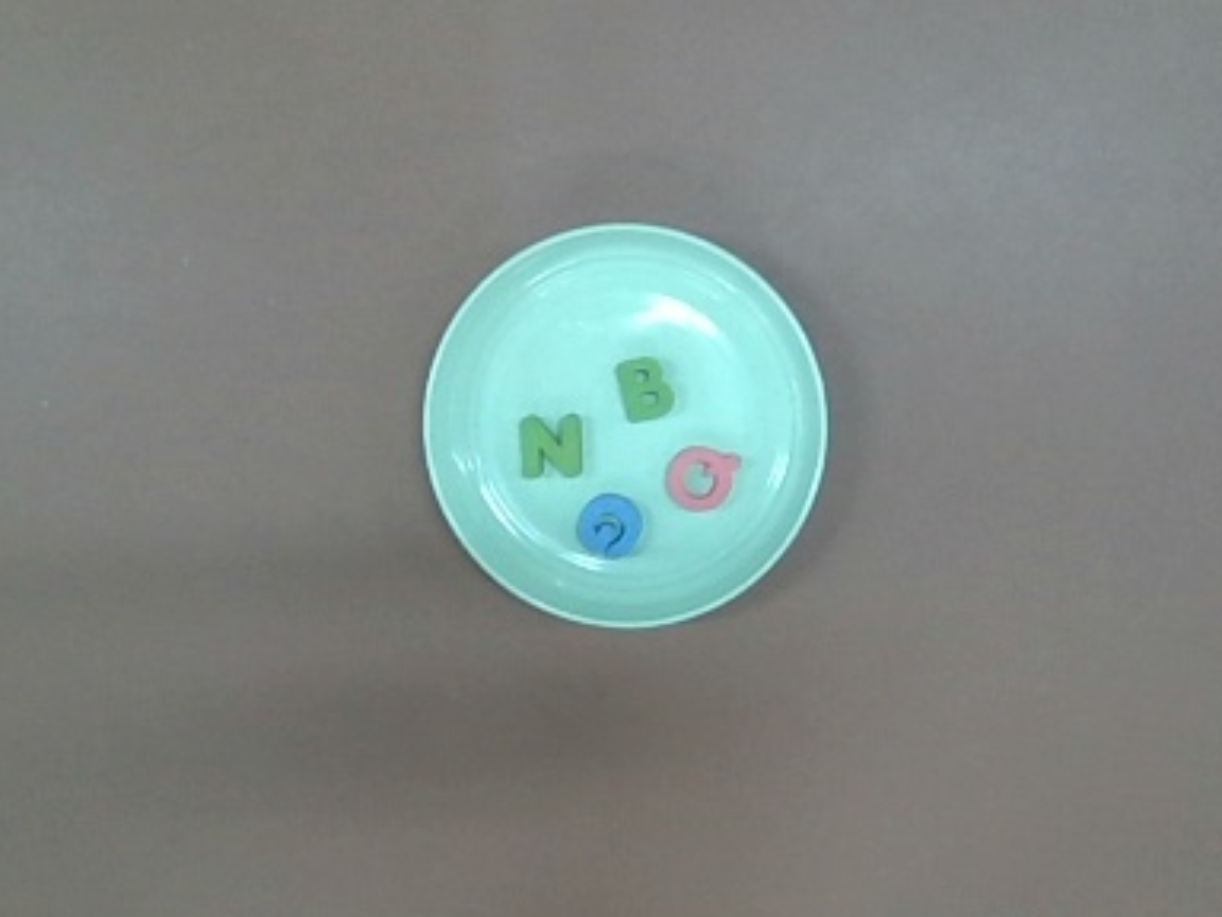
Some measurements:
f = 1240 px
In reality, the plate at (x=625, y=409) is 19.7 centimetres wide.
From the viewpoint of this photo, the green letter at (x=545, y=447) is 62.7 centimetres away.
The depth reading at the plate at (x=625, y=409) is 62.5 centimetres.
